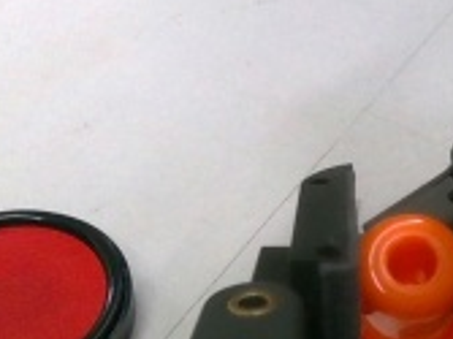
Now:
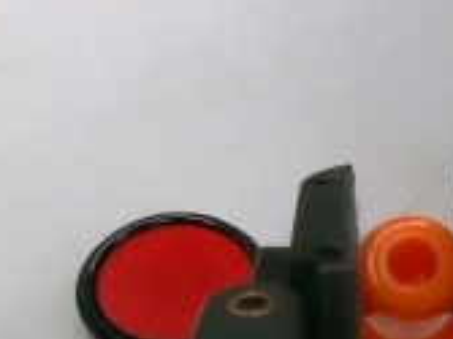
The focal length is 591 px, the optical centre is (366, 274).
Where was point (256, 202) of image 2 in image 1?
[115, 189]
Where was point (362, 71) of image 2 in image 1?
[246, 21]
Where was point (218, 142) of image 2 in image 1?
[69, 117]
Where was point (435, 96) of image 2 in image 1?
[332, 45]
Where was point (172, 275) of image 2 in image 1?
out of view
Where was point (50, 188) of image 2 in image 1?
out of view
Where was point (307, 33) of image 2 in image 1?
out of view
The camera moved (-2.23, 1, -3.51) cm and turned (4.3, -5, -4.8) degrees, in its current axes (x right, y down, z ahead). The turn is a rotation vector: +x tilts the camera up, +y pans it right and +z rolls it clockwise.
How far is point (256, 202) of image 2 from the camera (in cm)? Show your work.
In image 1: (115, 189)
Lens distortion: small
Corrected for the turn = (115, 189) rotated by (-4.3, 5, 4.8) degrees = (181, 218)
Shift in x = 181 - 256 = -75 px
Pixels from centre = 181 - 366 = -185 px
Depth = (focal length × move right - pixels from centre × move ahead) / shift = (591 × (-2.23) - (-185) × (-3.51)) / (-75) = (-1317.93 - 649.35) / (-75) = -1967.28 / (-75) = 26.2 cm
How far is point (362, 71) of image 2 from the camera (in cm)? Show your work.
In image 1: (246, 21)
Lens distortion: small
Corrected for the turn = (246, 21) rotated by (-4.3, 5, 4.8) degrees = (320, 68)
Shift in x = 320 - 362 = -42 px
Pixels from centre = 320 - 366 = -46 px
Depth = (focal length × move right - pixels from centre × move ahead) / shift = (591 × (-2.23) - (-46) × (-3.51)) / (-42) = (-1317.93 - 161.46) / (-42) = -1479.39 / (-42) = 35.2 cm
